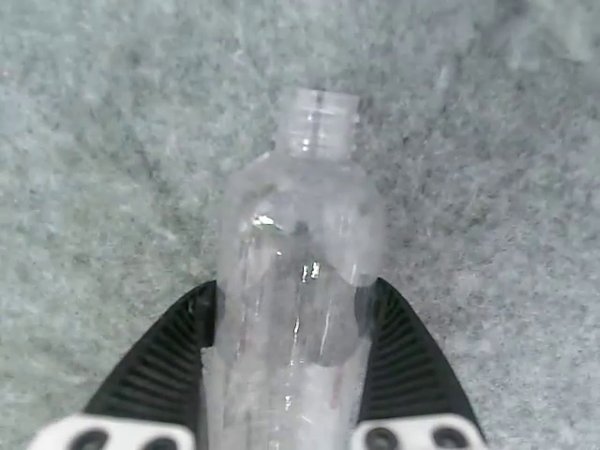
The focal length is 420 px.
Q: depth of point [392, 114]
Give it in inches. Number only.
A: 4.6
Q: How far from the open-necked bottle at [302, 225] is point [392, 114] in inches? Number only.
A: 1.6
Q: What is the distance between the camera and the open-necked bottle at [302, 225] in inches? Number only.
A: 4.5
